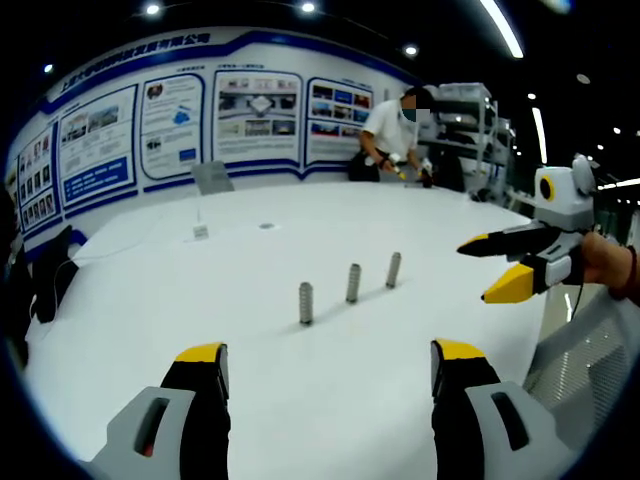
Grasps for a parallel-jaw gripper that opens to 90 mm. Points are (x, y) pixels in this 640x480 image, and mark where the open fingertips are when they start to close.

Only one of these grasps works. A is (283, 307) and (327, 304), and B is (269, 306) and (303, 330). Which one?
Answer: A

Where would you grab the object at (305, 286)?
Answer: [[294, 309], [316, 302]]

